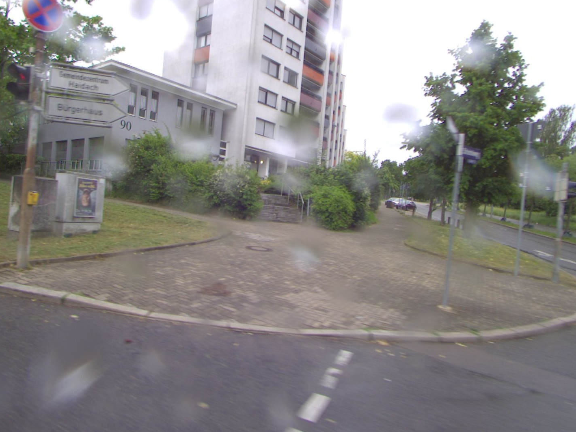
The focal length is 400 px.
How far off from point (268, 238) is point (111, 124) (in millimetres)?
8090

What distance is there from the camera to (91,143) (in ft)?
92.5

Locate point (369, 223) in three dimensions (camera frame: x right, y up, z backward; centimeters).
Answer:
(432, -38, -2156)

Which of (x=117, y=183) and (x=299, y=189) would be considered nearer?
(x=299, y=189)

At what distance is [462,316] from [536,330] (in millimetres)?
1099

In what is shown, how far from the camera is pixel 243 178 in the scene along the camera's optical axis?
19082 mm

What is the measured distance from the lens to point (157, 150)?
72.8 ft

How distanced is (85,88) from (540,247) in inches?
1056

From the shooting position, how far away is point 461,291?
30.1 feet

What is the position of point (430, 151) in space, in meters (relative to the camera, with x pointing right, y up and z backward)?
(7.14, 3.14, -20.56)

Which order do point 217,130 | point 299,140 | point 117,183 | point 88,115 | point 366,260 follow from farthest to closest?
1. point 299,140
2. point 217,130
3. point 117,183
4. point 366,260
5. point 88,115

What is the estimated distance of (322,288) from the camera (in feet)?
25.1

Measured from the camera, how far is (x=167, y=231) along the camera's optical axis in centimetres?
1146

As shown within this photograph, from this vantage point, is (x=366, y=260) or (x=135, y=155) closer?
(x=366, y=260)

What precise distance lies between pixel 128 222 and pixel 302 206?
11085mm

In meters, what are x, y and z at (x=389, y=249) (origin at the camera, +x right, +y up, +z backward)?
(3.72, -1.19, -14.92)

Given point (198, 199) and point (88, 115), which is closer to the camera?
point (88, 115)

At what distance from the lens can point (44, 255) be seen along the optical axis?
6879 mm

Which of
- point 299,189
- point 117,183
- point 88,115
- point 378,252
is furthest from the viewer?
point 117,183

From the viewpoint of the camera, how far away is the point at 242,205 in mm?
18893

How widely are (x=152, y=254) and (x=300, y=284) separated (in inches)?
135

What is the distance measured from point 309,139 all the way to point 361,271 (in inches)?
1354

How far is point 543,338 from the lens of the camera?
660 cm
